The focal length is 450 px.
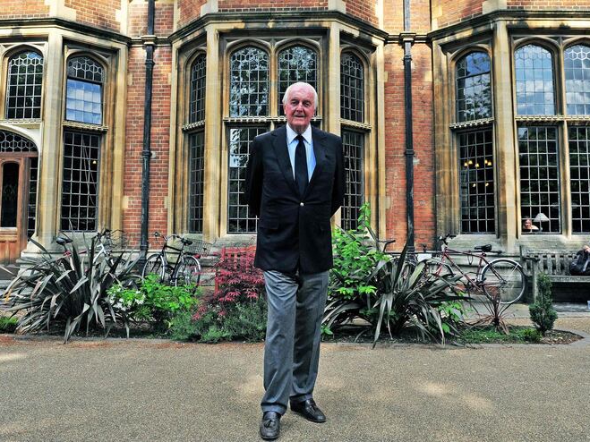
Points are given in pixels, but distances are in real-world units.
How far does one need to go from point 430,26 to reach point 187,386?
29.3 feet

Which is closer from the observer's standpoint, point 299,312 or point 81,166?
point 299,312

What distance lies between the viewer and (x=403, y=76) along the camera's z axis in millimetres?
9261

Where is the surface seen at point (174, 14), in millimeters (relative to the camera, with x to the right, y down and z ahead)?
(-2605, -4451, 9626)

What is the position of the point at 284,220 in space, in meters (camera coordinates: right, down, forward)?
(-0.06, 0.00, 2.55)

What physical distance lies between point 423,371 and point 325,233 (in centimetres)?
160

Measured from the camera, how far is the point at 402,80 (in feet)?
30.4

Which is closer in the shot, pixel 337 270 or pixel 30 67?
pixel 337 270

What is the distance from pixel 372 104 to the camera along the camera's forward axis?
917 cm

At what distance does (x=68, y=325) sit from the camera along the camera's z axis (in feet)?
15.1

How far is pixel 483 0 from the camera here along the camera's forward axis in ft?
28.2

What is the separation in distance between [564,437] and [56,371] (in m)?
3.48

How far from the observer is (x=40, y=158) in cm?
890

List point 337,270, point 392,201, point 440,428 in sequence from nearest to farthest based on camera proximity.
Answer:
1. point 440,428
2. point 337,270
3. point 392,201

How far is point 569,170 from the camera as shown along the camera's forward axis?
8.33m

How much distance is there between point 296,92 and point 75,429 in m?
2.23

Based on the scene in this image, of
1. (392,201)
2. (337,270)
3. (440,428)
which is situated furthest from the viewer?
(392,201)

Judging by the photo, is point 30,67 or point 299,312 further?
point 30,67

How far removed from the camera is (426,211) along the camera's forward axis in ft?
29.6

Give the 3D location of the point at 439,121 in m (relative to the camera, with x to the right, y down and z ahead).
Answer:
(2.94, -2.03, 9.04)

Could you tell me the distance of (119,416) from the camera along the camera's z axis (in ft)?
8.51

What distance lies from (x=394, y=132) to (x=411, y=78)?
1.19 meters

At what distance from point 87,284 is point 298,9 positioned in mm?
6498
